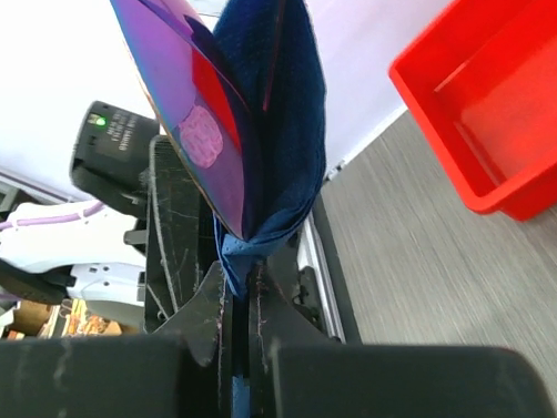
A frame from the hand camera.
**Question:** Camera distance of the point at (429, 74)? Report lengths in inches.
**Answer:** 23.8 in

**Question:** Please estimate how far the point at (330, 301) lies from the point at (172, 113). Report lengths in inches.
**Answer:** 22.0 in

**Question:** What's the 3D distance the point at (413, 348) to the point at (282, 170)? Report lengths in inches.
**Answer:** 3.1 in

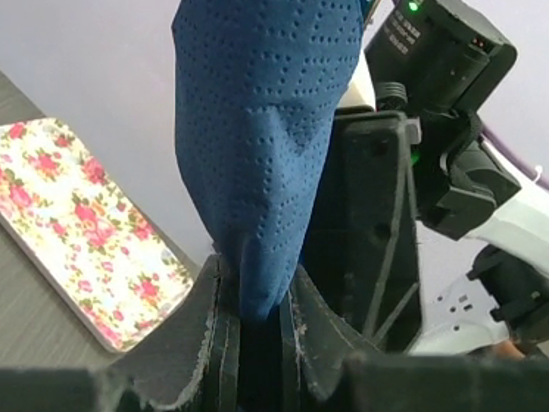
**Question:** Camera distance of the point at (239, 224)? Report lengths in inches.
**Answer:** 4.1 in

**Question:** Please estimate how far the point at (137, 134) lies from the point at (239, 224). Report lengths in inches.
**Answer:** 30.1 in

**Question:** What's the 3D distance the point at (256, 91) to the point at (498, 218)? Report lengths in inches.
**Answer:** 13.7 in

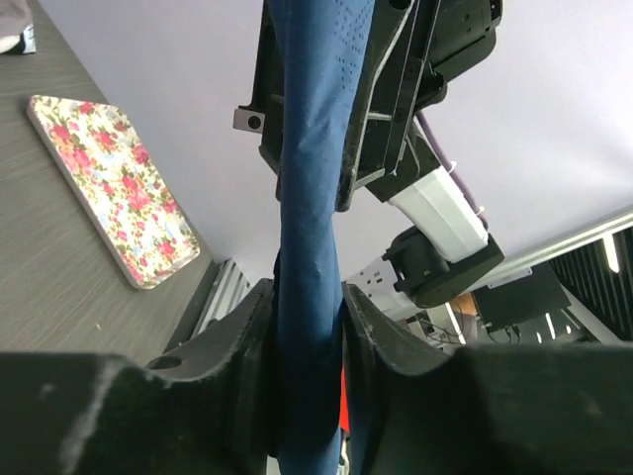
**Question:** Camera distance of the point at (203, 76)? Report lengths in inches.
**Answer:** 28.0 in

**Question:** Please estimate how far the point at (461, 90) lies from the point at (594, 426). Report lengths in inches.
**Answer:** 31.1 in

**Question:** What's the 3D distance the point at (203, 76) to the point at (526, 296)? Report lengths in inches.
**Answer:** 36.1 in

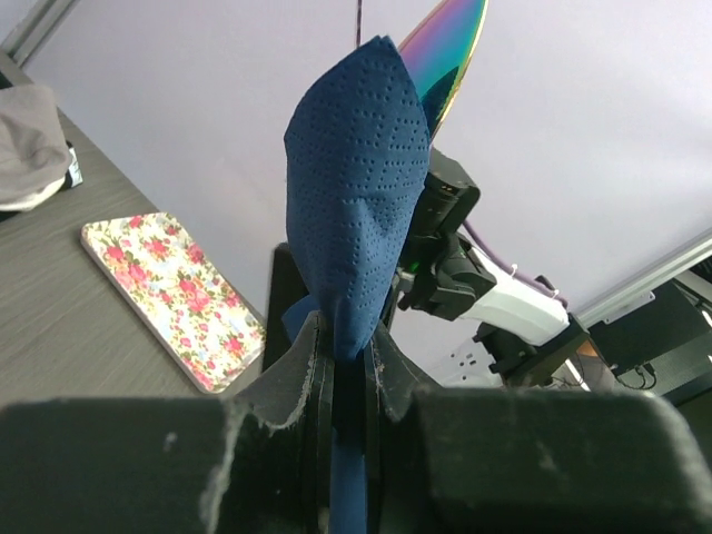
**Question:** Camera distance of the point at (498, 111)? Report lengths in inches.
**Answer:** 28.7 in

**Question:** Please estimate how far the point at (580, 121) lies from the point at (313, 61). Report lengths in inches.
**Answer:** 18.0 in

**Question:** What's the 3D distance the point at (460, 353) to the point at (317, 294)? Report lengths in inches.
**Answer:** 20.0 in

